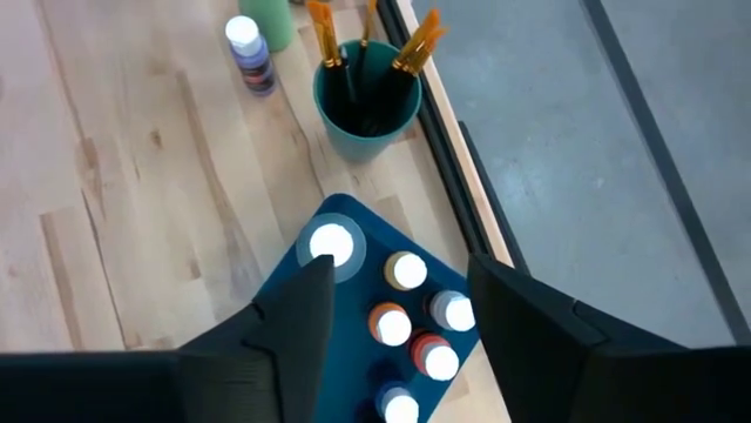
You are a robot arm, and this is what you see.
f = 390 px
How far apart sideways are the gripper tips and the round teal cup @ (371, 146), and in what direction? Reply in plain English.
Seen from the wrist camera, the round teal cup @ (371, 146) is offset from the fingertips by 0.5 inches left.
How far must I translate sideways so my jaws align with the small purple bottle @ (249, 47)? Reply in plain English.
Compared with the fingertips, the small purple bottle @ (249, 47) sits off to the side by 4.7 inches left.
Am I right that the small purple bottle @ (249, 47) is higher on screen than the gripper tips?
Yes.
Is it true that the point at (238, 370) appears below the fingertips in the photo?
Yes.
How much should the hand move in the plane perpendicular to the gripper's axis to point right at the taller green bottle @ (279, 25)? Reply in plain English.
For the TCP to aim directly at the taller green bottle @ (279, 25), the required in-plane correction is 4.2 inches left and 3.8 inches up.
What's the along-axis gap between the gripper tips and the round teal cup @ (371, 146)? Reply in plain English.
In the pointing direction, the distance still to close between the jaws and the round teal cup @ (371, 146) is 8.9 inches.
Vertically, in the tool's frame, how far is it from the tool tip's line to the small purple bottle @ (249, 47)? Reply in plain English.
The vertical component of the small purple bottle @ (249, 47)'s offset from the gripper axis, in the wrist image, is 2.8 inches up.
